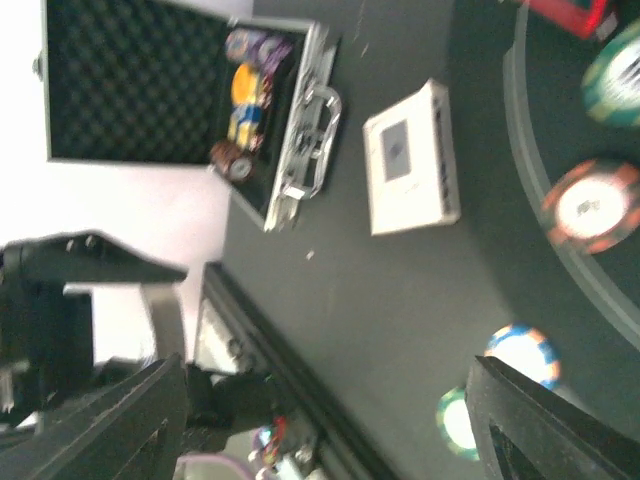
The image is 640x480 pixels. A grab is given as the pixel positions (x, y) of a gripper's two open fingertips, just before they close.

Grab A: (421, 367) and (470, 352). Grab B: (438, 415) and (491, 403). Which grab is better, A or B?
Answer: B

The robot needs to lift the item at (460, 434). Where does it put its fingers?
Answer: [[453, 365], [477, 471]]

